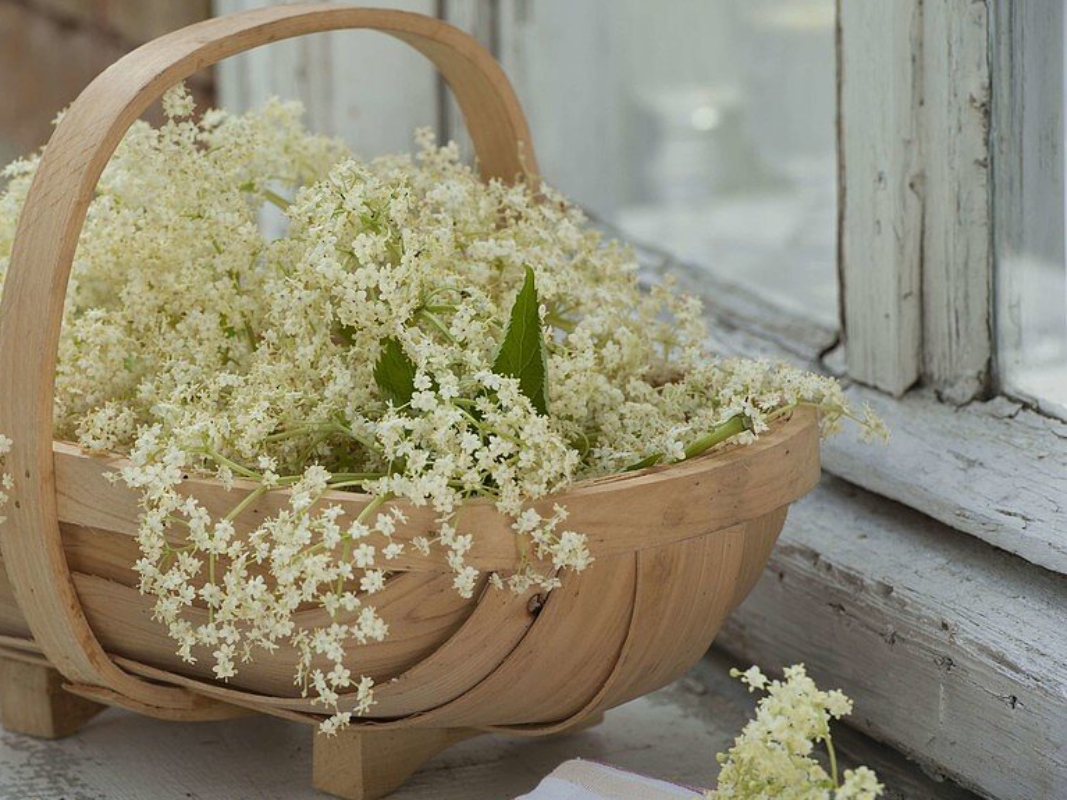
The basket foot near (374, 758) has a depth from the camera of 816 mm.
